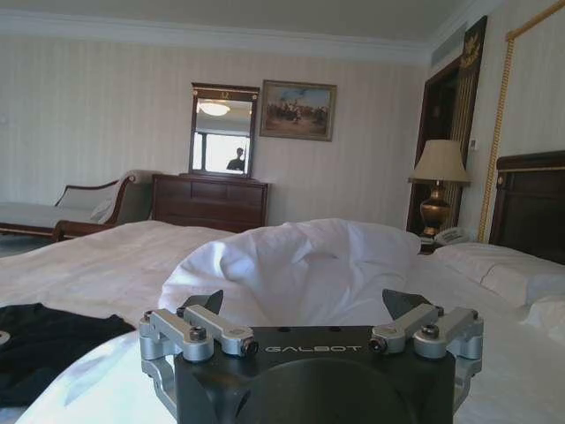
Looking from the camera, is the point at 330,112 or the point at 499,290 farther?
the point at 330,112

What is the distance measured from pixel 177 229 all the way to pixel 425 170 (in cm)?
175.0

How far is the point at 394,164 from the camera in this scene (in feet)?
12.446

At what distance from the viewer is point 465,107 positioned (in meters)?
2.677

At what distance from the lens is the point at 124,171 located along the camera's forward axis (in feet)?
12.822

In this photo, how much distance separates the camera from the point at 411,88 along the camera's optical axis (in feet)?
12.168

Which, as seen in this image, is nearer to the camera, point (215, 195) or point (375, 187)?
point (215, 195)

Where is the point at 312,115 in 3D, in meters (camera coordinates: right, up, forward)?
(0.303, 1.094, 3.770)

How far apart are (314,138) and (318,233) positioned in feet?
10.736

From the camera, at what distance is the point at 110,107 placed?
12.587 feet

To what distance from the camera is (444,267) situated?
1.720 m

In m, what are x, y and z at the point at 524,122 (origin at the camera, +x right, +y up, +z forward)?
(1.371, 0.535, 1.966)

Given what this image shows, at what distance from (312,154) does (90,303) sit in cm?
322.4

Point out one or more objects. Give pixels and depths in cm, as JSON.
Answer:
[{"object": "duvet", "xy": [300, 264], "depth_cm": 57.7}]

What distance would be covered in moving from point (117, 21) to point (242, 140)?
6.028 ft

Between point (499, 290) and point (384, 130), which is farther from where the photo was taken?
point (384, 130)

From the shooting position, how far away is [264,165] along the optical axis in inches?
151.55

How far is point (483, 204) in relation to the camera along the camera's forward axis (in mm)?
2291
